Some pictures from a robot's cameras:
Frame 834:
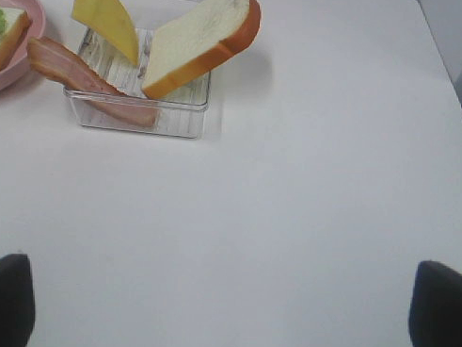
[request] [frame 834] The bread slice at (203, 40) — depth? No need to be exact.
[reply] 45 centimetres
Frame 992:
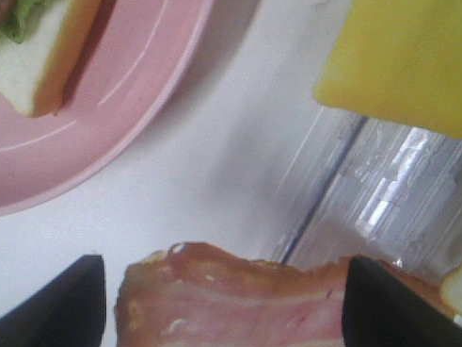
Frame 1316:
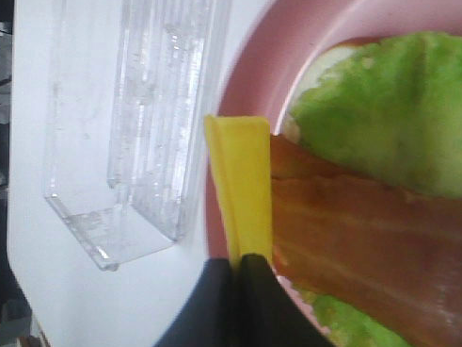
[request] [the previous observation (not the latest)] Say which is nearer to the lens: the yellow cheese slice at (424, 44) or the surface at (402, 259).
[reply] The yellow cheese slice at (424, 44)
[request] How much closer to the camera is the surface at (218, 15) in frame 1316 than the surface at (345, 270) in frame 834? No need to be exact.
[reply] 12 centimetres
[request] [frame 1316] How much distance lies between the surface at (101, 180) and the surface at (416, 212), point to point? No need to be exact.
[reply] 30 centimetres
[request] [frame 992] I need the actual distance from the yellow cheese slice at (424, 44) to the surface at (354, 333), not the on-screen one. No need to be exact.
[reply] 7 centimetres
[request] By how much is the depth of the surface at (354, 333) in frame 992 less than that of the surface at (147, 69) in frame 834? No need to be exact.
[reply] 37 centimetres
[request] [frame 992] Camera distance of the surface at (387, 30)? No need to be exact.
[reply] 11 centimetres
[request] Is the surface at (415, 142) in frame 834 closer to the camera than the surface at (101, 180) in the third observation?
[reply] No
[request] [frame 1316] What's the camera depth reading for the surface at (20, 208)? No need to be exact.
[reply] 63 centimetres
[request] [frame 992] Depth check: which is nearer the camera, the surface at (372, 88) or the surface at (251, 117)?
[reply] The surface at (372, 88)
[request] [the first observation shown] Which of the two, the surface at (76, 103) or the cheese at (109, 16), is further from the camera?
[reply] The cheese at (109, 16)
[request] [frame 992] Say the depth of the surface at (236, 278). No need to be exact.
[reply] 12 centimetres
